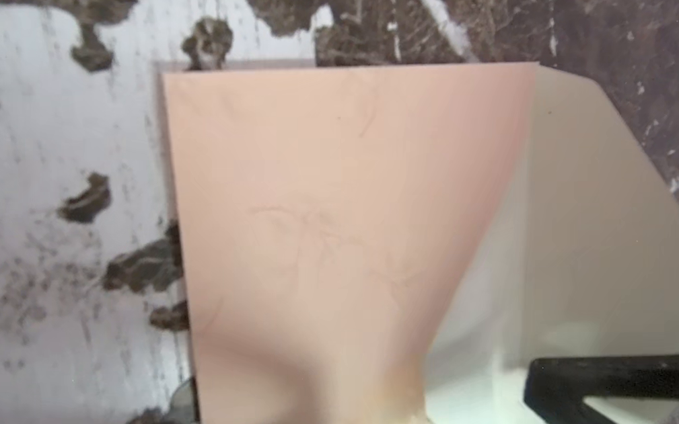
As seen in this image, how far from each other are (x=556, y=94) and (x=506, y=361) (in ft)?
0.266

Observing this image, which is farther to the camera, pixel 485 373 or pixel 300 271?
pixel 485 373

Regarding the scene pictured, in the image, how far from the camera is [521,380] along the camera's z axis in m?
0.162

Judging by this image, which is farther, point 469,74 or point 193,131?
point 469,74

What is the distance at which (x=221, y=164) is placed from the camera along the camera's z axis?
0.280 ft

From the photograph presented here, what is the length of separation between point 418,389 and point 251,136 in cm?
8.4

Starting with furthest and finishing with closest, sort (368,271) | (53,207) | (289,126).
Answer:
1. (368,271)
2. (289,126)
3. (53,207)

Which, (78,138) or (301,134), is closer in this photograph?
(78,138)

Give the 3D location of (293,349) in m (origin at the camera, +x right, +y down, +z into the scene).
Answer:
(-0.011, 0.030, 0.104)

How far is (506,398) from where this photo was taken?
0.158m

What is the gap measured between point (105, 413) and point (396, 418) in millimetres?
77

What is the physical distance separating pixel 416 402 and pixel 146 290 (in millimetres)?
84

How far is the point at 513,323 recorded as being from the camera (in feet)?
0.511

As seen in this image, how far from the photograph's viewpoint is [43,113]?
68 millimetres

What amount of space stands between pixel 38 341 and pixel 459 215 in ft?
0.347

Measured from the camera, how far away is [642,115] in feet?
0.632

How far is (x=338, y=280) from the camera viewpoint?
0.357 feet

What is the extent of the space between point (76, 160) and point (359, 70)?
62mm

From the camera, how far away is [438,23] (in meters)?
0.119

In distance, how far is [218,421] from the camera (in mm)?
94

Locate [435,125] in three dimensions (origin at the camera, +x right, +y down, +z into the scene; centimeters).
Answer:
(2.4, -2.1, 12.1)

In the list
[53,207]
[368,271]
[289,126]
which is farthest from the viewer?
[368,271]

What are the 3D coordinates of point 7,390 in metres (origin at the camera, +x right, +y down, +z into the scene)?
(-0.056, 0.028, 0.070)
